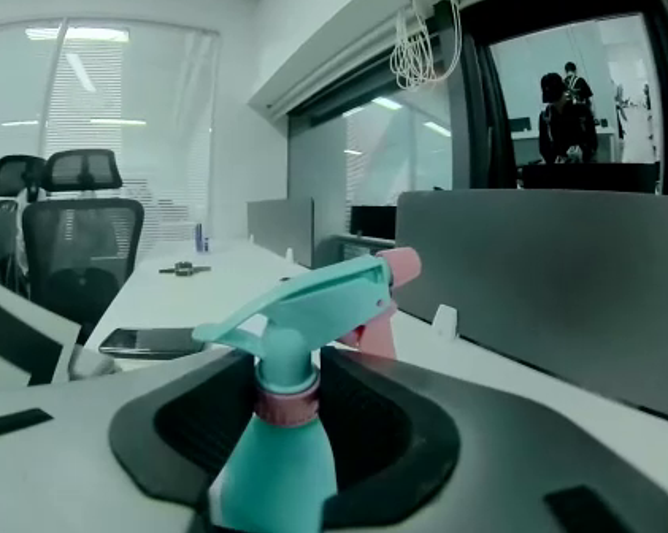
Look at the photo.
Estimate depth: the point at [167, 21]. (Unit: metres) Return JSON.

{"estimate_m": 0.889}

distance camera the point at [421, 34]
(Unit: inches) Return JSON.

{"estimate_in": 24.1}

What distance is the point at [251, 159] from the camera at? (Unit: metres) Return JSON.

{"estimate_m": 1.571}

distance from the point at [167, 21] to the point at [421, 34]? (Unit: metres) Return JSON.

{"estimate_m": 1.734}

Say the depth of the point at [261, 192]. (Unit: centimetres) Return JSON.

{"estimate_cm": 168.7}

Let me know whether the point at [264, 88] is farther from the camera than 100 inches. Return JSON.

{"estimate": false}

